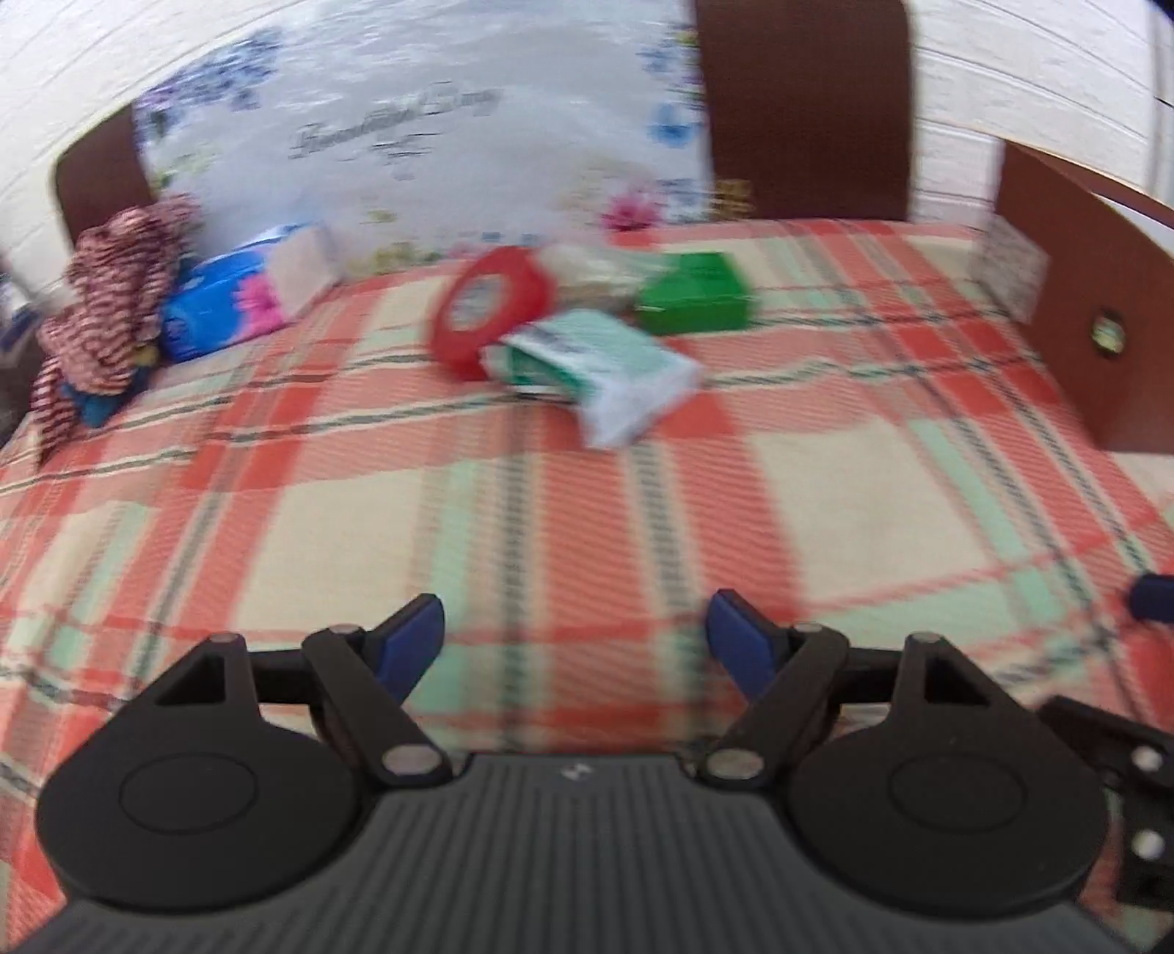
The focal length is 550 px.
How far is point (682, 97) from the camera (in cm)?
34.0
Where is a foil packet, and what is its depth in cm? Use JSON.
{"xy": [599, 368], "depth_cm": 20.6}
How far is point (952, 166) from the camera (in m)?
0.376
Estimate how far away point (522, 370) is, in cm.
22.6
